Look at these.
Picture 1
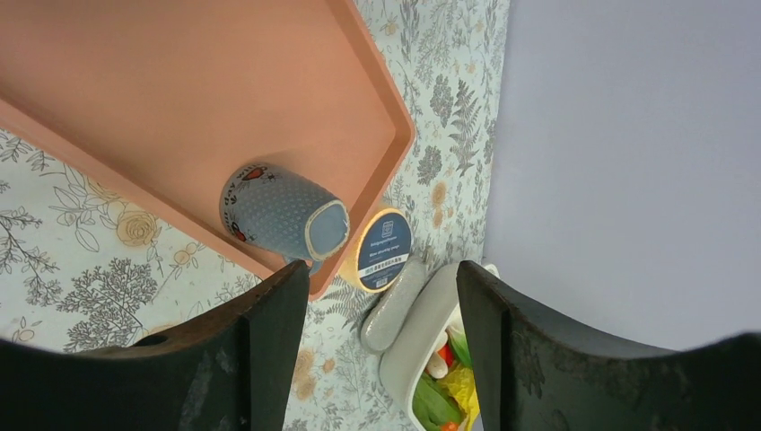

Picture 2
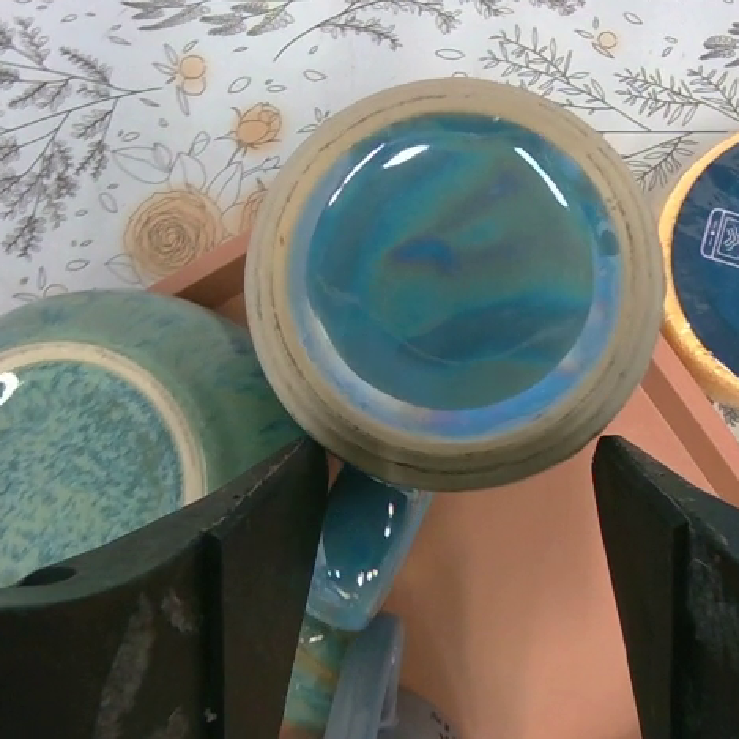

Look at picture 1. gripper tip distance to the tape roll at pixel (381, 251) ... 0.306 m
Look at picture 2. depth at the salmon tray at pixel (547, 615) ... 0.235 m
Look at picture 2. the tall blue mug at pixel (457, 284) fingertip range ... 0.038 m
